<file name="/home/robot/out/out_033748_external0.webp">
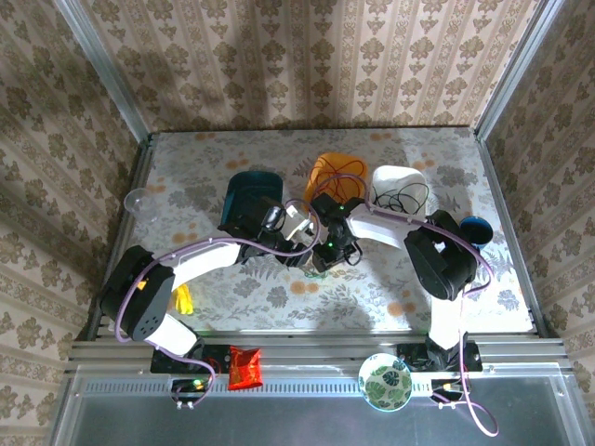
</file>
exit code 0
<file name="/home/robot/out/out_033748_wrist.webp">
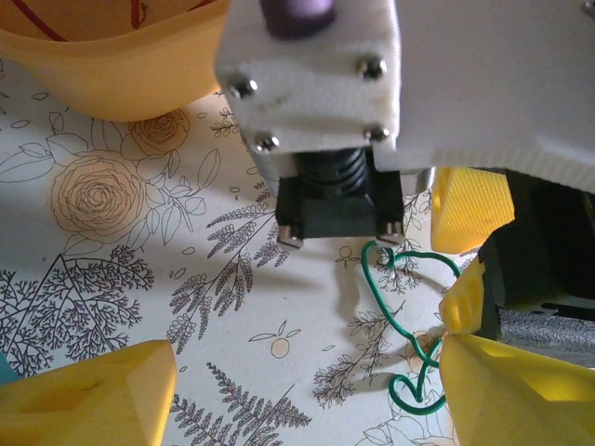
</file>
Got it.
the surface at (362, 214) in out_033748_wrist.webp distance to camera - 7.2 cm
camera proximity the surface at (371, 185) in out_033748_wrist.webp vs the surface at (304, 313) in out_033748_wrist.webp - the surface at (371, 185) in out_033748_wrist.webp
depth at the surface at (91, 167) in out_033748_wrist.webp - 16.0 cm
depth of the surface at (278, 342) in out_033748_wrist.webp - 15.6 cm
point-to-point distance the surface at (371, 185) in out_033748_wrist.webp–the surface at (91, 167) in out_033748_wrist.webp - 14.2 cm
